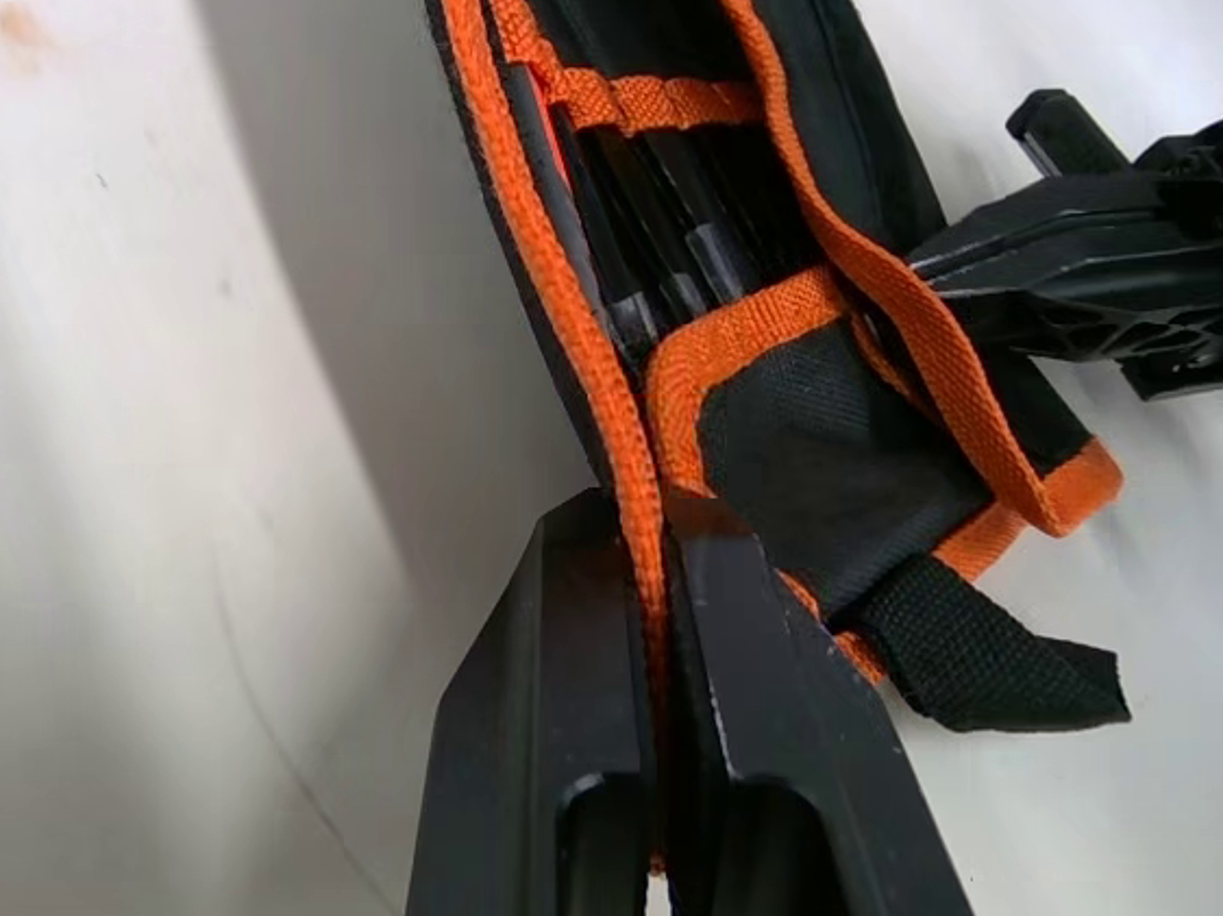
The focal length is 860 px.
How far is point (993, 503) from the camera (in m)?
0.154
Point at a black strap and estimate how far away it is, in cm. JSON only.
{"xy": [967, 666], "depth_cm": 12.5}
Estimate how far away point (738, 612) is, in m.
0.068
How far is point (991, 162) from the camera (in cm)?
24.1
